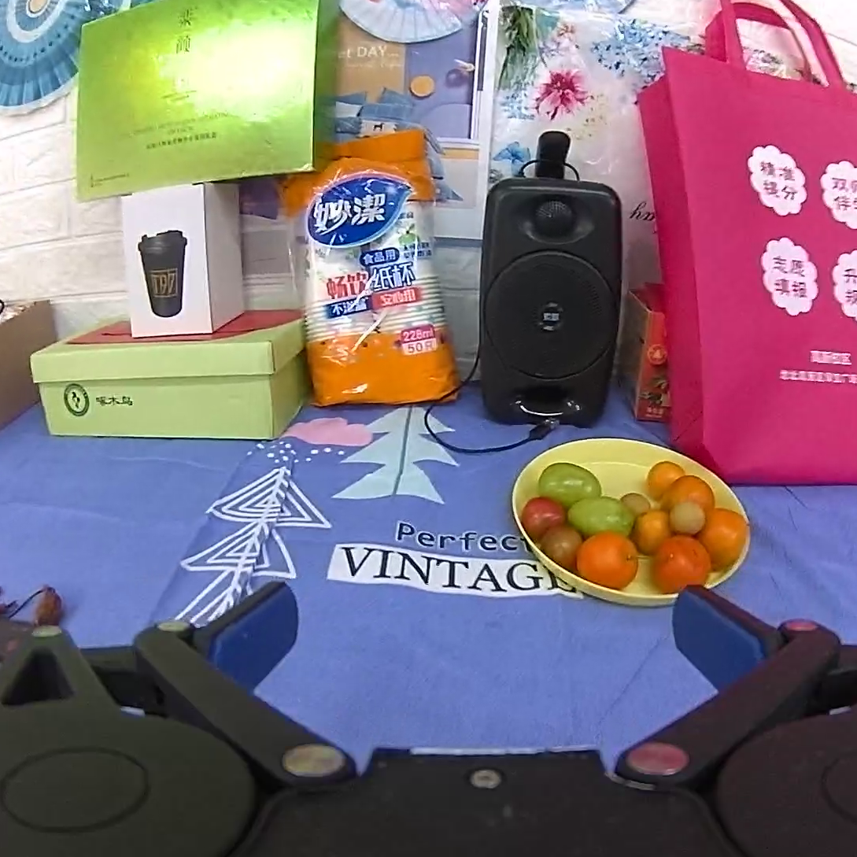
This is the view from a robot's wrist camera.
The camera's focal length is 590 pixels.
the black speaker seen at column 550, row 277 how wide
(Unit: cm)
Probably around 12.7 centimetres.
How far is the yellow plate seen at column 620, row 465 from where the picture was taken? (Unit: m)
The yellow plate seen at column 620, row 465 sits about 0.510 metres away.
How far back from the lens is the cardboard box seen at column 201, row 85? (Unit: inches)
I'd say 17.3 inches.
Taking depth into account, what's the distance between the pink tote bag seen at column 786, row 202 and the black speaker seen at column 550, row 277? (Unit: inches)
~9.8 inches
